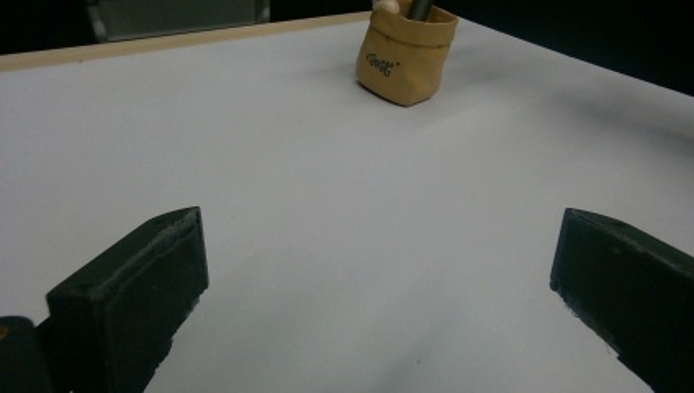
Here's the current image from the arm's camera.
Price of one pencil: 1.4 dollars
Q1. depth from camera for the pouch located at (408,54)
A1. 30.9 cm

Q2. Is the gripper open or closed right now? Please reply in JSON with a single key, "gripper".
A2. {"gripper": "open"}

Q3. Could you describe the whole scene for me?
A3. Two dark gripper jaws reach in from the lower left and lower right over a mostly bare white surface. Near the far edge stands a small tan pouch with dark writing on it and a couple of items poking out of the top. The background beyond the surface is mostly dark.

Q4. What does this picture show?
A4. It shows a white tabletop seen between two dark gripper jaws, with a small tan pouch holding some items near the far edge.

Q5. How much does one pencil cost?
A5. 1.4 dollars

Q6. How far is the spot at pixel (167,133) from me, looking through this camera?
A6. 26.0 cm

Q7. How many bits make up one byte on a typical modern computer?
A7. Eight bits

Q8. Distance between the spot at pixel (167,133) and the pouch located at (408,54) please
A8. 20.7 cm

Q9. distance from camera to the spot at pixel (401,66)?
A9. 31.7 cm

